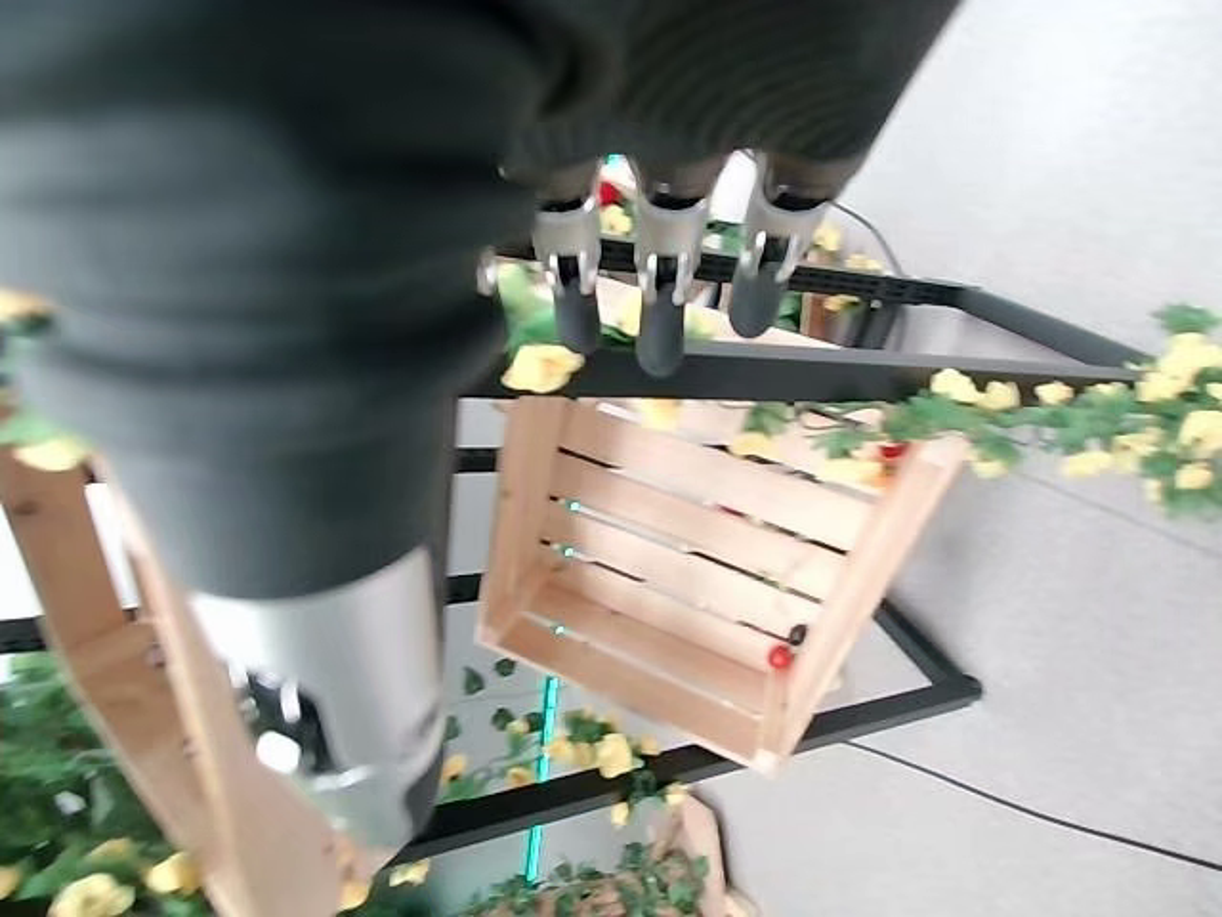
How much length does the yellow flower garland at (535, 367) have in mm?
40 millimetres
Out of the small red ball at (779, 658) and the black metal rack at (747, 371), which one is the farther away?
The small red ball
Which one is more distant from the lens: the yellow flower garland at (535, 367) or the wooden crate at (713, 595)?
The wooden crate
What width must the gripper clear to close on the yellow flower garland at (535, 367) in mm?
25 millimetres
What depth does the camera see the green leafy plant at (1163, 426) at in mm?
533 millimetres
